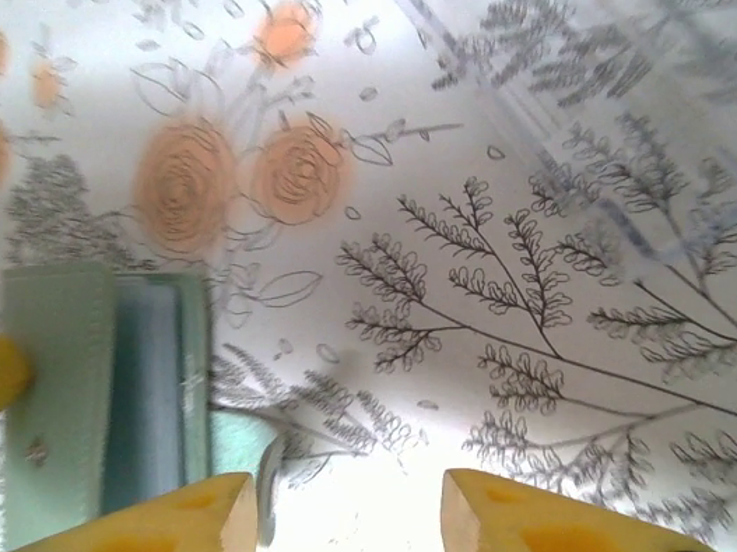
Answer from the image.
I wonder if the card holder near (65, 386) is further away from the camera than point (639, 551).
1) No
2) Yes
2) Yes
Estimate, in the real 3D scene, the distance from the card holder near (65, 386) to point (581, 73).
1) 0.15 m
2) 0.08 m
1) 0.15 m
Which is the more faraway one, point (270, 0) or point (581, 73)?
1) point (270, 0)
2) point (581, 73)
1) point (270, 0)
What's the depth to point (574, 139)?
1) 0.07 m
2) 0.12 m
2) 0.12 m
what is distance between point (155, 417) and point (639, 551)
1) 0.13 m
2) 0.06 m
3) 0.27 m
4) 0.03 m
1) 0.13 m
Distance between point (270, 0) and point (574, 139) please
1) 0.35 m
2) 0.09 m
3) 0.18 m
2) 0.09 m
How far does point (158, 480) sit from point (290, 509)?
1) 0.02 m
2) 0.16 m
3) 0.04 m
4) 0.08 m
3) 0.04 m
How far does the camera sit from point (290, 509)?
1) 0.15 m
2) 0.24 m
1) 0.15 m
